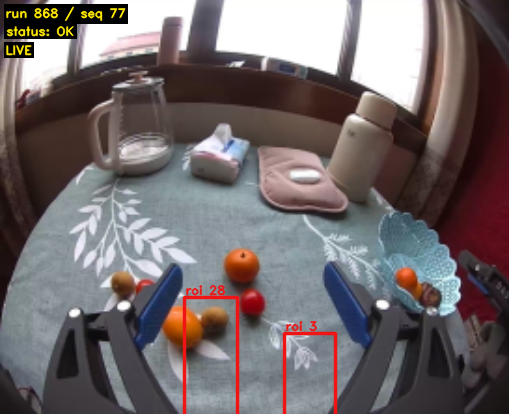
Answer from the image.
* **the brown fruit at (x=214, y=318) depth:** 15.7 centimetres
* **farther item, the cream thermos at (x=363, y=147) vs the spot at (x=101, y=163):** The cream thermos at (x=363, y=147)
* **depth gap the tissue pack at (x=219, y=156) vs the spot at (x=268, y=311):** 15.2 centimetres
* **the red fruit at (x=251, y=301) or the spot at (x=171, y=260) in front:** The red fruit at (x=251, y=301)
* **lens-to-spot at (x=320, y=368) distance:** 14.2 centimetres
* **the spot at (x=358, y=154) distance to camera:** 35.3 centimetres
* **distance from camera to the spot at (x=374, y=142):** 32.5 centimetres
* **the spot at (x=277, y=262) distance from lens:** 24.6 centimetres
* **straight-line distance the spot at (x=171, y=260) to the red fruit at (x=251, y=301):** 10.9 centimetres
